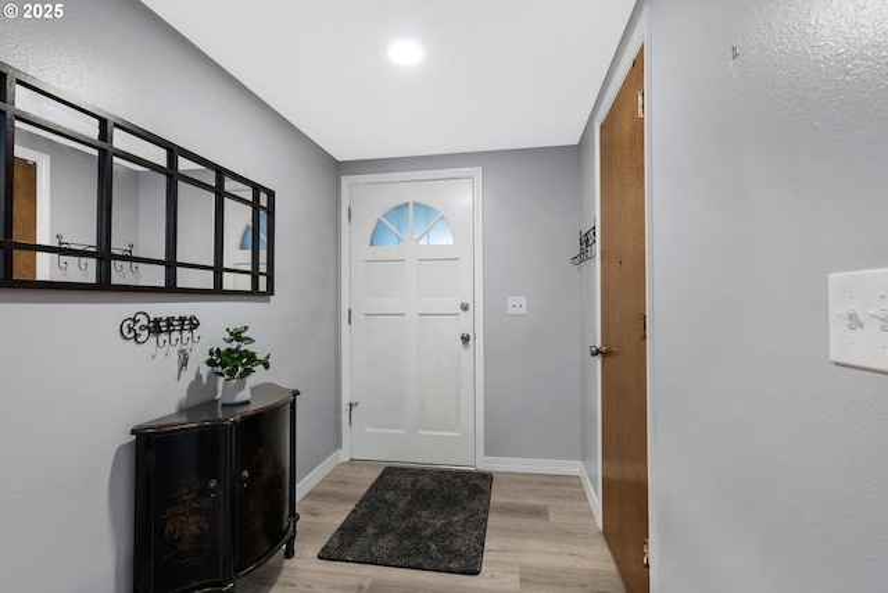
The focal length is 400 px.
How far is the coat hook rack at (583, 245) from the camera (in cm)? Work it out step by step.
Edges: (593, 225), (580, 264)
Actual size ≈ 26.3 cm
Size in pixels = √((593 − 580)² + (264 − 225)²) = 41 px
Depth = focal length × actual size ÷ size in pixels = 400 × 26.3 ÷ 41 = 256.6 cm
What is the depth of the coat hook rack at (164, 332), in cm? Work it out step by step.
Edges: (118, 330), (200, 336)
Actual size ≈ 32.2 cm
Size in pixels = √((200 − 118)² + (336 − 330)²) = 82 px
Depth = focal length × actual size ÷ size in pixels = 400 × 32.2 ÷ 82 = 157.1 cm
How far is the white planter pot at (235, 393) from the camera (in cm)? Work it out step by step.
Edges: (220, 394), (251, 393)
Actual size ≈ 13.2 cm
Size in pixels = √((251 − 220)² + (394 − 393)²) = 31 px
Depth = focal length × actual size ÷ size in pixels = 400 × 13.2 ÷ 31 = 170.3 cm
